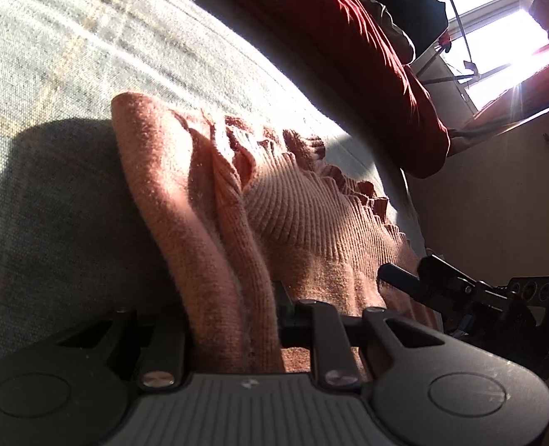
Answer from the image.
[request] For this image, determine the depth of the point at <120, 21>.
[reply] 15.9 centimeters
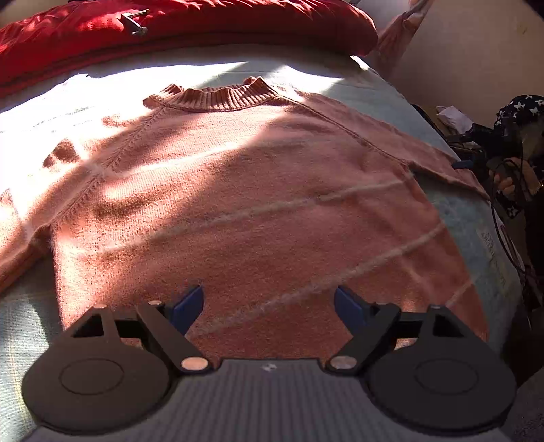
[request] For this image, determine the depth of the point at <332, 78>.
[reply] 51.3 centimeters
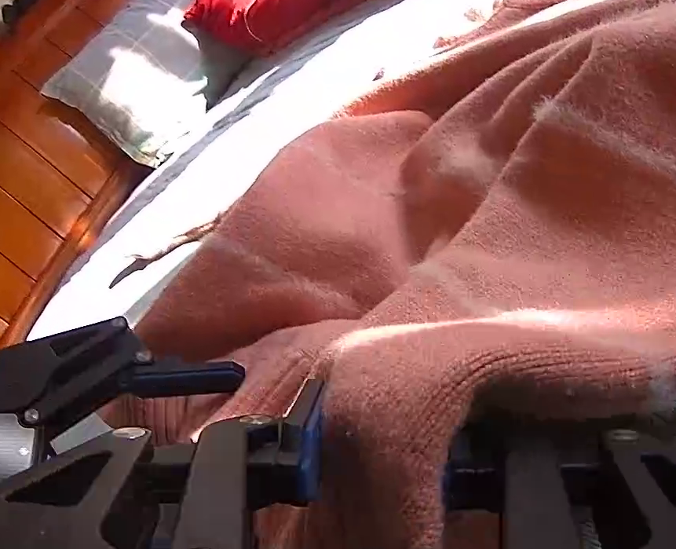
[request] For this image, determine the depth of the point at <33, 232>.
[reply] 129.0 centimeters
